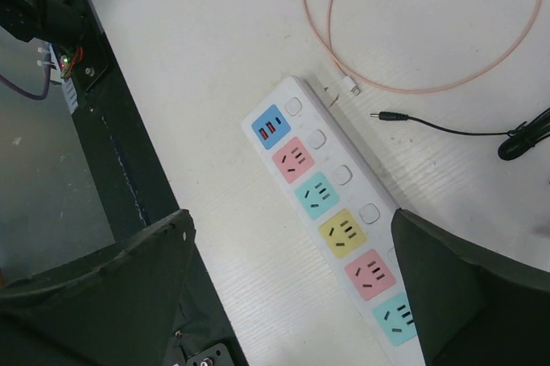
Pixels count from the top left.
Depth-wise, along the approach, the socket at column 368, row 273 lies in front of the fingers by 0.042 meters.
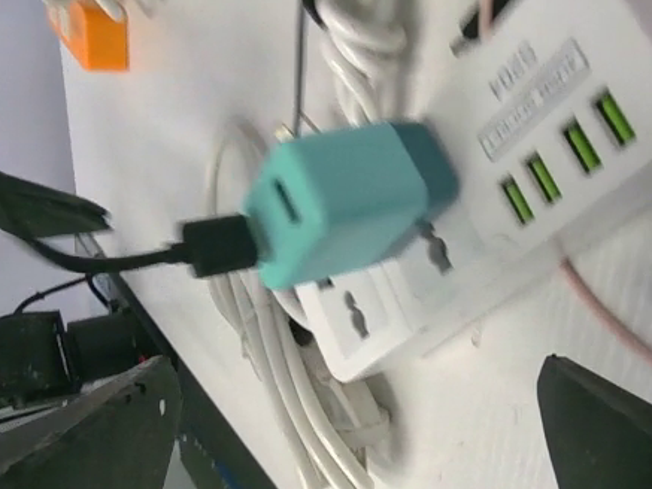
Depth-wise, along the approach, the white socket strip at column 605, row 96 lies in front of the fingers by 0.032 meters.
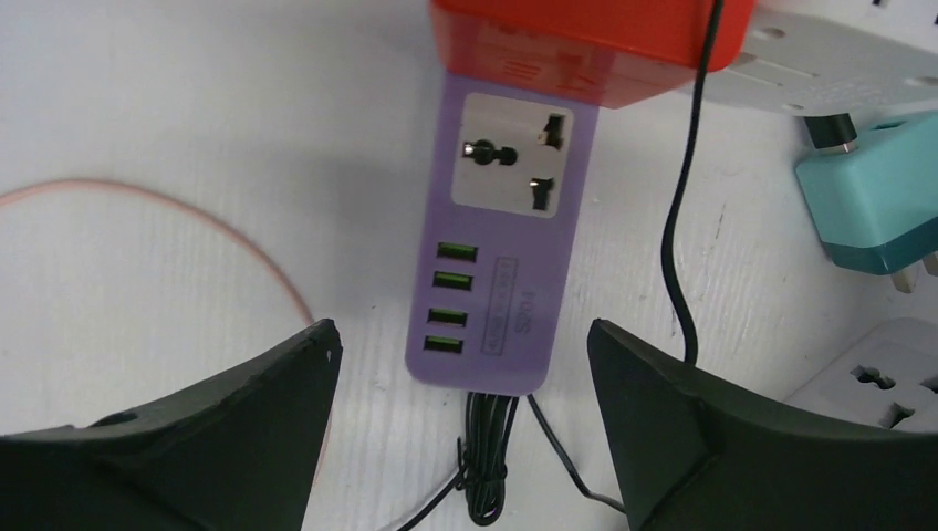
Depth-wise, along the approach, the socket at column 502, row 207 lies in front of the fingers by 0.028 meters.
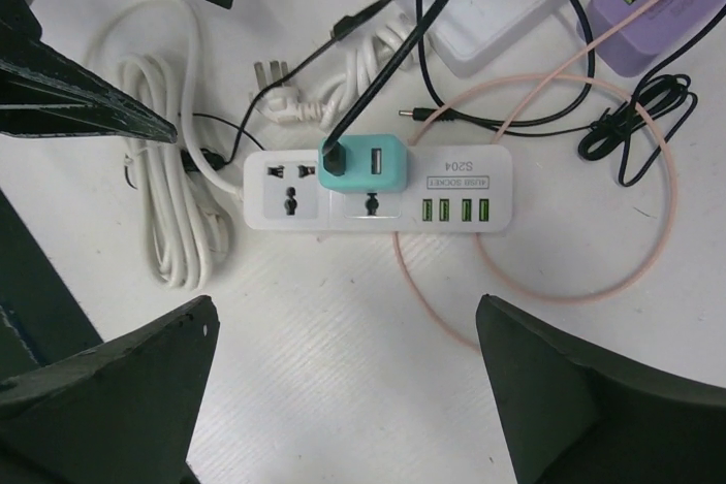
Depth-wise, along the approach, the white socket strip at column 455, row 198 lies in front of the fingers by 0.099 meters.
